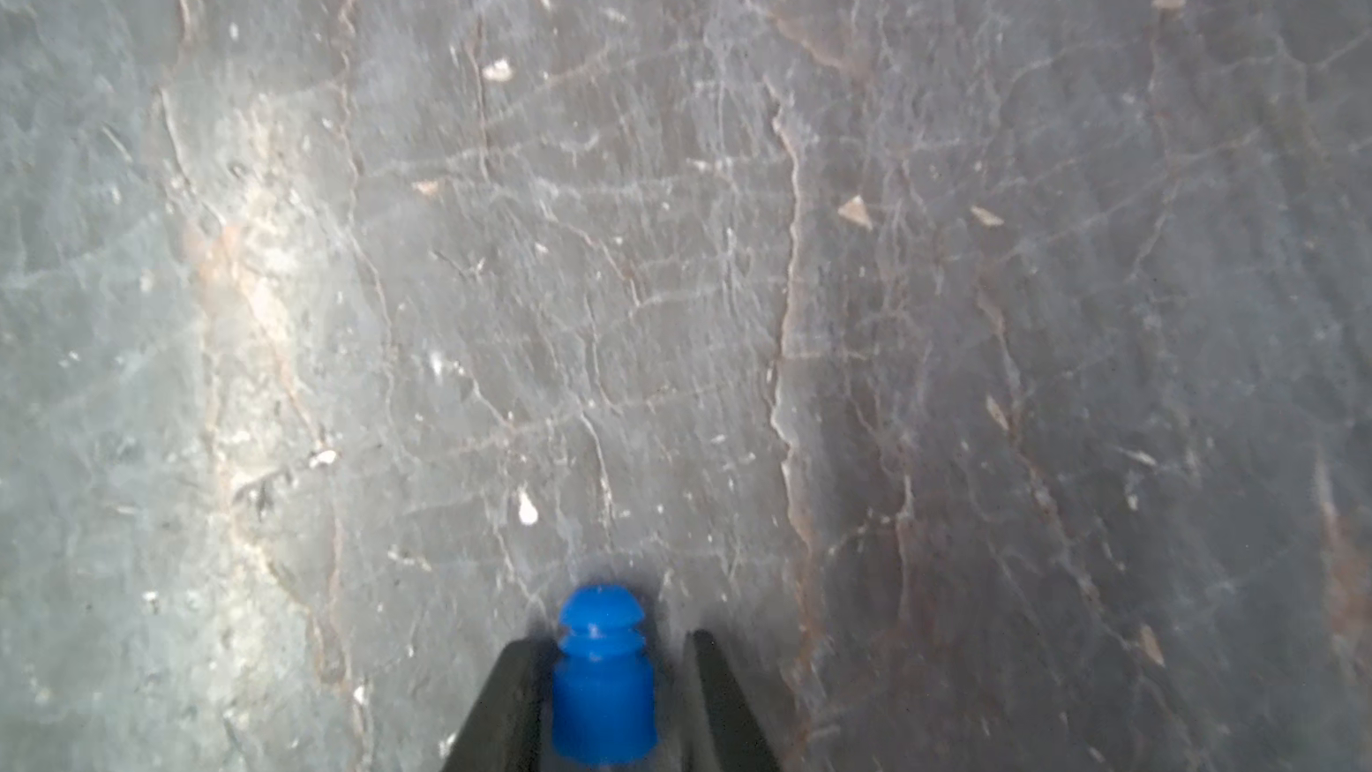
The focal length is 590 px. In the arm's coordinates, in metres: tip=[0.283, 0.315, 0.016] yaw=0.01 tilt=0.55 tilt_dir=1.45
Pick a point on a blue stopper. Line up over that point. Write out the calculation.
Blue stopper: at (605, 678)
Going straight down, the gripper lands at: (604, 689)
Gap right in the picture ≈ 0.000 m
Gap up in the picture ≈ 0.004 m
Picture right, in the arm's axes = (cos(yaw), sin(yaw)) = (cos(0.01), sin(0.01)) = (1.000, 0.010)
Picture up, in the arm's axes = (-sin(yaw), cos(yaw)) = (-0.010, 1.000)
Move = gap right × picture right + gap up × picture up = 0.000 × (1.000, 0.010) + 0.004 × (-0.010, 1.000) = (0.000, 0.004) m
Target = tip + move = (0.283, 0.315) + (0.000, 0.004) = (0.283, 0.319) m
Length of the move = √(0.000² + 0.004²) = 0.004 m
Lined up before the move (within 0.02 m)? 0.004 < 0.02, so yes
